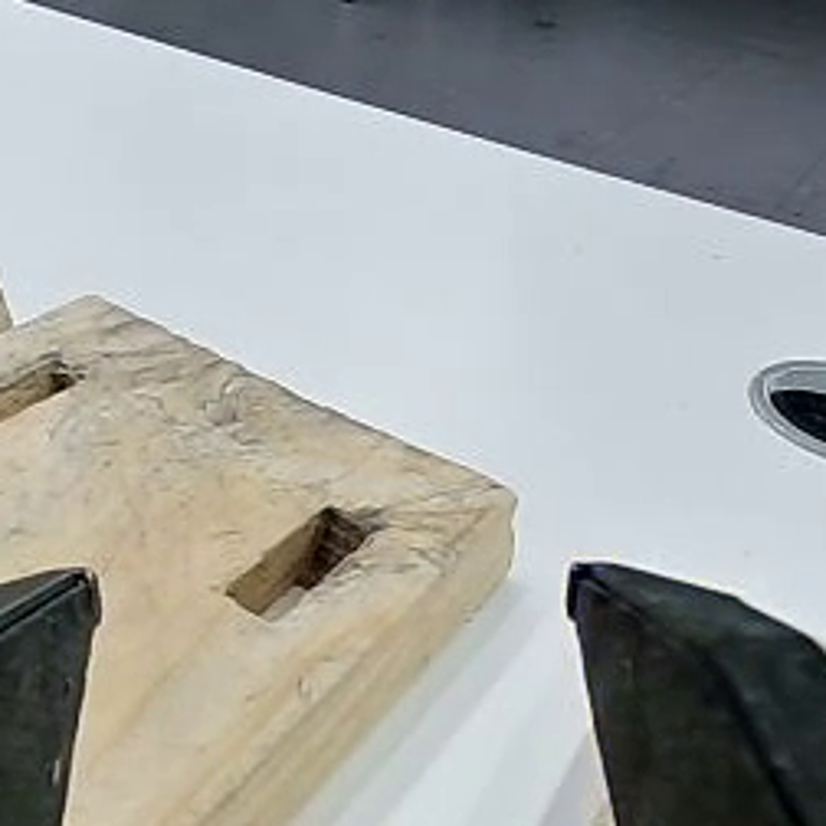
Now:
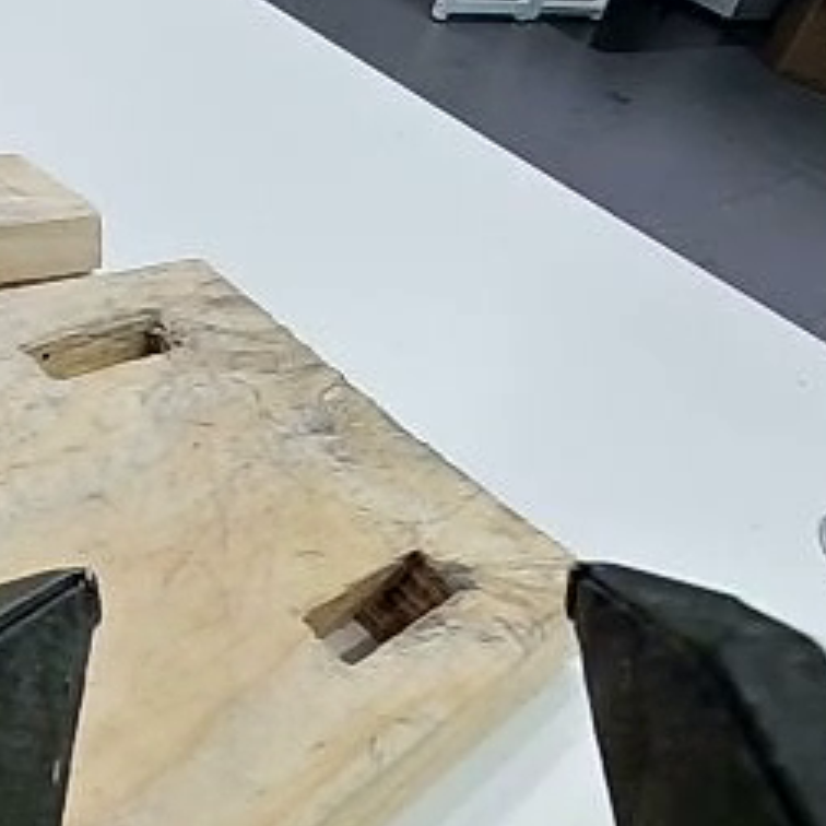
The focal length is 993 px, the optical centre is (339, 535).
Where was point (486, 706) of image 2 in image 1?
[416, 630]
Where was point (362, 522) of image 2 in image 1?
[272, 494]
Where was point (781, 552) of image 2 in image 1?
[715, 426]
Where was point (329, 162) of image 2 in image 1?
[219, 171]
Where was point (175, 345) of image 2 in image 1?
[78, 379]
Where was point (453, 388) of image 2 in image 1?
[368, 351]
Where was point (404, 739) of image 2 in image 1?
[330, 675]
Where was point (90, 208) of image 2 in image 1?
out of view
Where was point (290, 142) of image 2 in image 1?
[179, 163]
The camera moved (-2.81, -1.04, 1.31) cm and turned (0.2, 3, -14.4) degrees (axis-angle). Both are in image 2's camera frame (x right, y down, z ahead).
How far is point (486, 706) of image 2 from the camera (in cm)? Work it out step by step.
Same point in image 1: (416, 630)
Lens distortion: small
With the camera's turn undone = (416, 630) rotated by (-0.2, -3, 14.4) degrees = (338, 643)
Shift in x = 338 − 486 = -148 px
Pixels from centre = 338 − 339 = -1 px
Depth = (focal length × move right − pixels from centre × move ahead) ÷ shift = (993 × (-2.81) − (-1) × 1.31) ÷ (-148) = (-2790.33 − (-1.31)) ÷ (-148) = -2789.02 ÷ (-148) = 18.8 cm
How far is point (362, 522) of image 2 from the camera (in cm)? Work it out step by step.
Same point in image 1: (272, 494)
Lens distortion: small
With the camera's turn undone = (272, 494) rotated by (-0.2, -3, 14.4) degrees = (232, 475)
Shift in x = 232 − 362 = -130 px
Pixels from centre = 232 − 339 = -107 px
Depth = (focal length × move right − pixels from centre × move ahead) ÷ shift = (993 × (-2.81) − (-107) × 1.31) ÷ (-130) = (-2790.33 − (-140.17)) ÷ (-130) = -2650.16 ÷ (-130) = 20.4 cm
